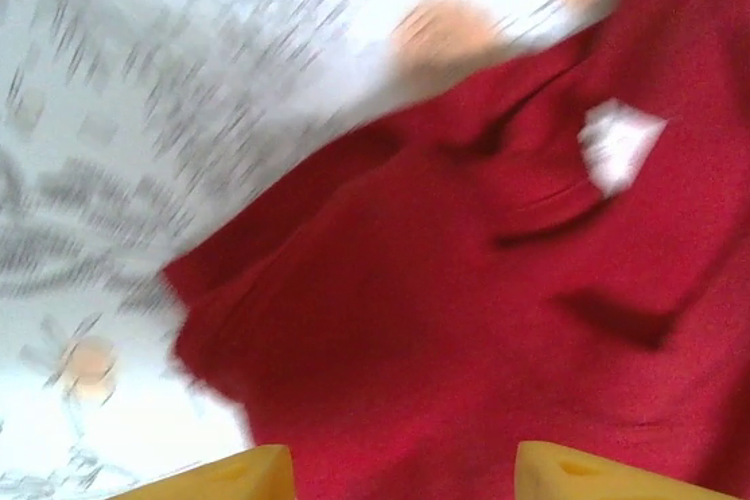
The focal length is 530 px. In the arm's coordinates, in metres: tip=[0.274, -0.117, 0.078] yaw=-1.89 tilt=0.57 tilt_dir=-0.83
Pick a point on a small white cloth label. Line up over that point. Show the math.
Small white cloth label: pixel (620, 135)
Spot straight below the gripper: (356, 417)
Gap right in the image ≈ 0.081 m
Gap up in the image ≈ 0.076 m
Image right, in the arm's axes = (cos(yaw), sin(yaw)) = (cos(-1.89), sin(-1.89)) = (-0.314, -0.949)
Image up, in the arm's axes = (-sin(yaw), cos(yaw)) = (0.949, -0.314)
Move = gap right * image right + gap up * image up = 0.081 * (-0.314, -0.949) + 0.076 * (0.949, -0.314) = (0.047, -0.101) m
Goal = tip + move = (0.274, -0.117) + (0.047, -0.101) = (0.321, -0.218) m
Distance to move = sqrt(0.047^2 + (-0.101)^2) = 0.111 m
Lined up before the move (within 0.02 m)? 0.111 >= 0.02, so no
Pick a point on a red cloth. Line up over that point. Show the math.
Red cloth: pixel (434, 301)
Spot straight below the gripper: (356, 417)
Gap right in the image ≈ 0.020 m
Gap up in the image ≈ 0.029 m
Image right, in the arm's axes = (cos(yaw), sin(yaw)) = (cos(-1.89), sin(-1.89)) = (-0.314, -0.949)
Image up, in the arm's axes = (-sin(yaw), cos(yaw)) = (0.949, -0.314)
Move = gap right * image right + gap up * image up = 0.020 * (-0.314, -0.949) + 0.029 * (0.949, -0.314) = (0.021, -0.028) m
Goal = tip + move = (0.274, -0.117) + (0.021, -0.028) = (0.295, -0.145) m
Distance to move = sqrt(0.021^2 + (-0.028)^2) = 0.035 m
Lined up before the move (within 0.02 m)? 0.035 >= 0.02, so no
